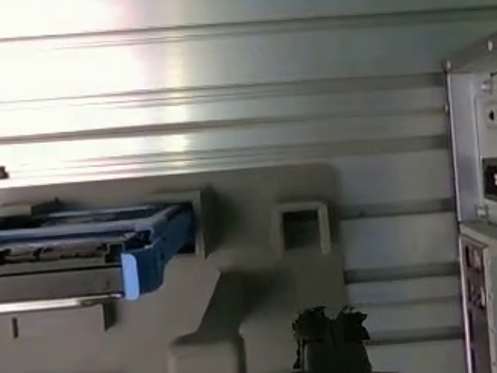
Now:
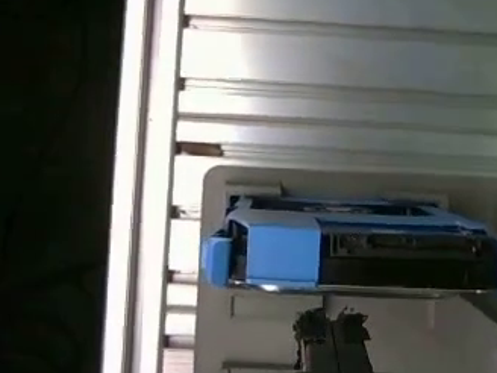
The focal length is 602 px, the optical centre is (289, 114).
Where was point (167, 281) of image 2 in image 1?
out of view
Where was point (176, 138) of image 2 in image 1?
out of view
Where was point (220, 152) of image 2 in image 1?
[3, 174]
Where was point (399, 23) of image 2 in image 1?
[164, 23]
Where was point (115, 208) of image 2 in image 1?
out of view
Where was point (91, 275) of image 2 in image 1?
hidden
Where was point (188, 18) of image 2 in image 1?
out of view
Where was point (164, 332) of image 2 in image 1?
out of view
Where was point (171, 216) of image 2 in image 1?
out of view
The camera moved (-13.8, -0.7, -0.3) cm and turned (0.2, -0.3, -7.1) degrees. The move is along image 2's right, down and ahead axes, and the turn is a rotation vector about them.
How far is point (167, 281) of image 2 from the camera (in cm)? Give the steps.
Match in image 1: out of view, so can't triangulate
Depth ≈ 37.0 cm
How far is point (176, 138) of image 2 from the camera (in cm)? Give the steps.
Match in image 1: out of view, so can't triangulate
Depth ≈ 37.6 cm
